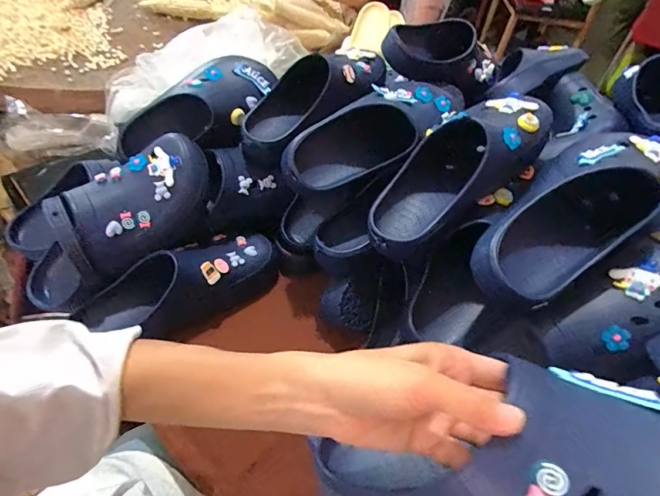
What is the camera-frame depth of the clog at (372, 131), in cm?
56.3
